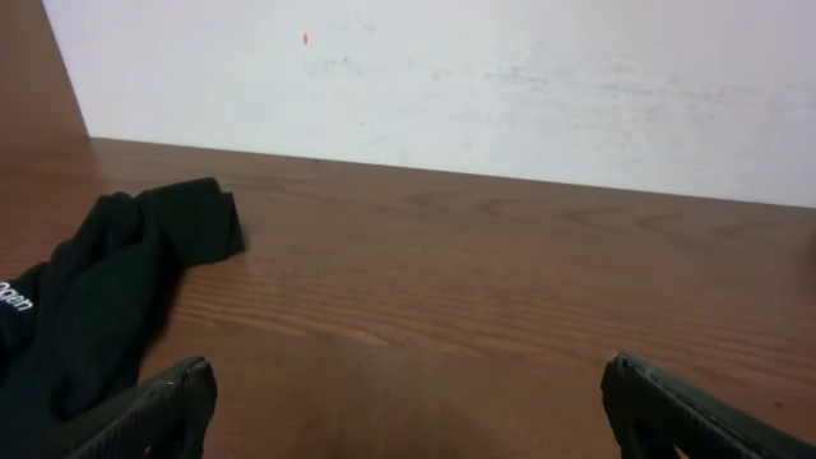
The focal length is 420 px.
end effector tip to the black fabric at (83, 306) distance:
274 millimeters
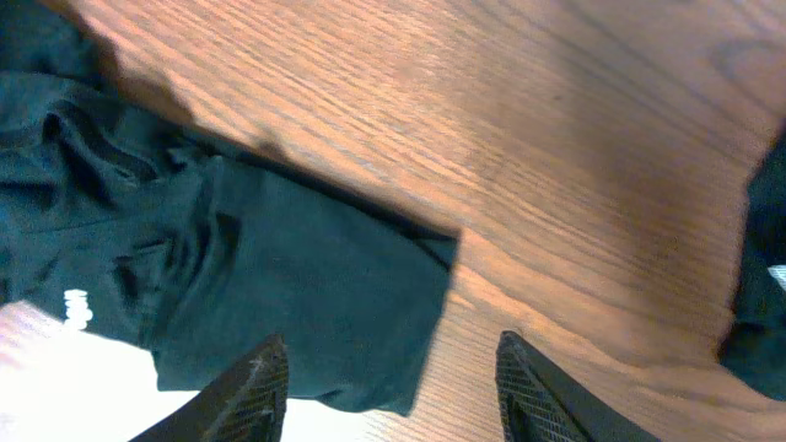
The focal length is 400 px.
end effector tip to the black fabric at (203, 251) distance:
230 millimeters
